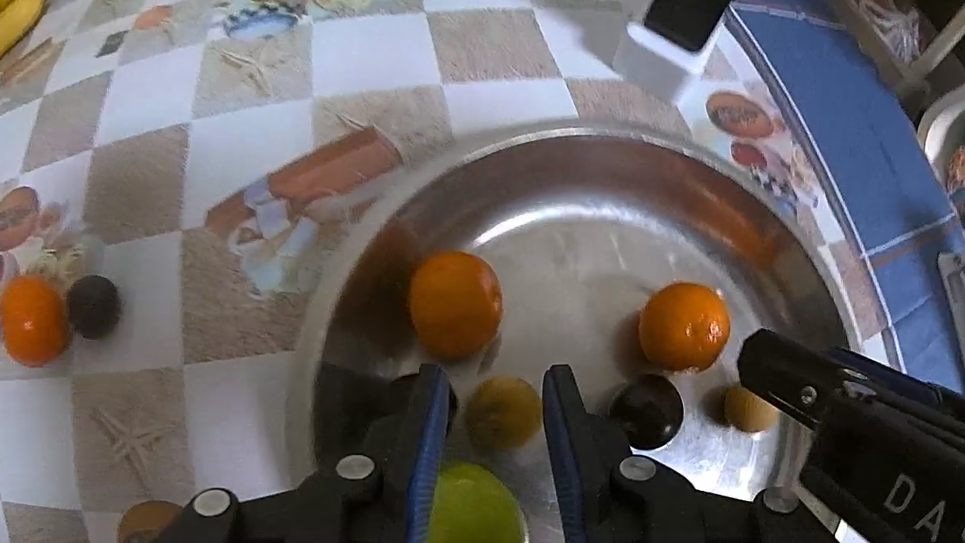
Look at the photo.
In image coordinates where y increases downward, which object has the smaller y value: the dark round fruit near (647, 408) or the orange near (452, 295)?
the orange
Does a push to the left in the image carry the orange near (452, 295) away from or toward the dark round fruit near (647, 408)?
away from
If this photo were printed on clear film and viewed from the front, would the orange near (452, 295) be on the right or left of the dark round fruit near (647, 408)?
left
